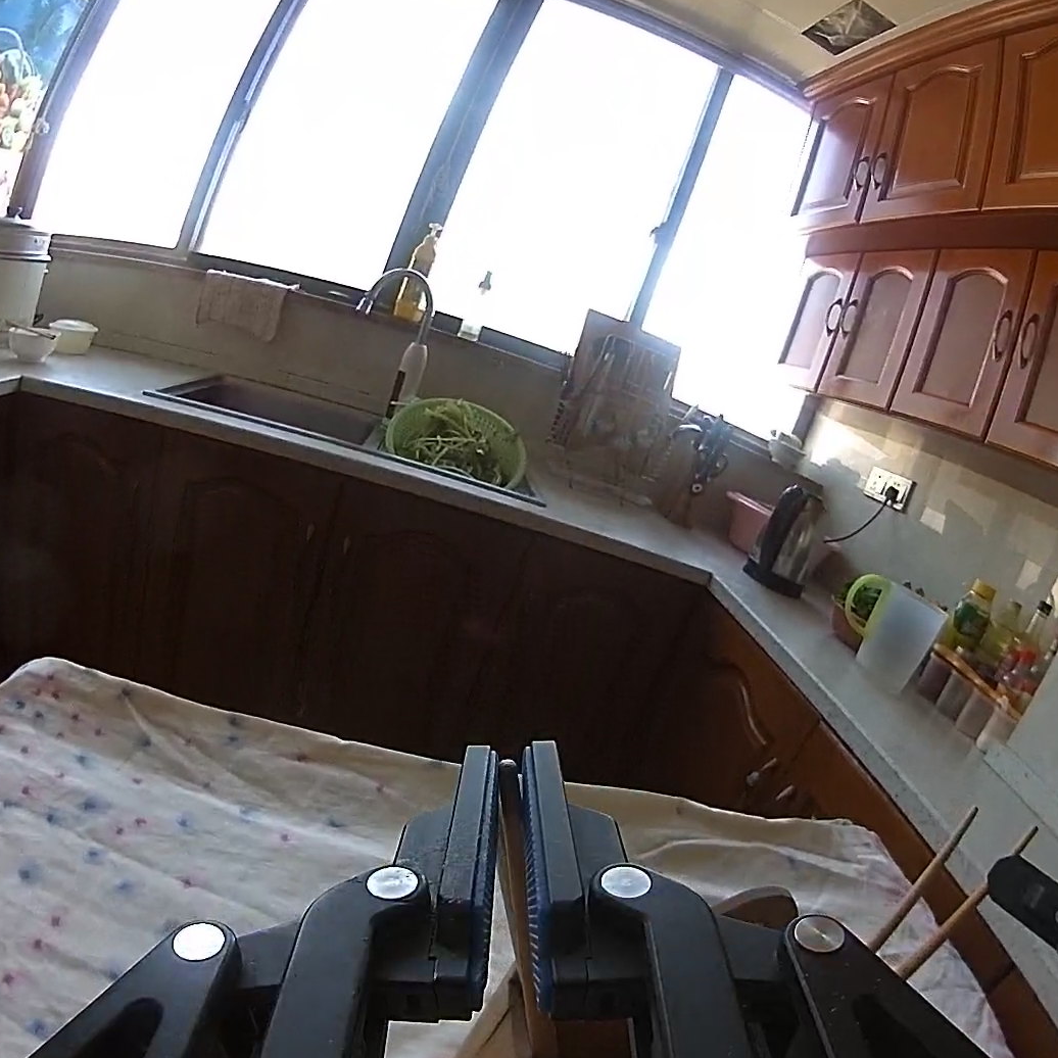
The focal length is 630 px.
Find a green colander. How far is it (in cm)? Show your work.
Pixel: (461, 436)
Edge pixels: (393, 417), (526, 457)
Size in pixels = sqrt((526 - 393)^2 + (457 - 417)^2) = 139 px
True size: about 30.2 cm
Distance = focal length * true size / size in pixels = 630 * 30.2 / 139 = 136.9 cm
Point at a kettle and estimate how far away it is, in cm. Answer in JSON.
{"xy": [778, 561], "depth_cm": 125.5}
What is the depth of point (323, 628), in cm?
117.6
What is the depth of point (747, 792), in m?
0.90
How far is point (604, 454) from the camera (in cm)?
147.7
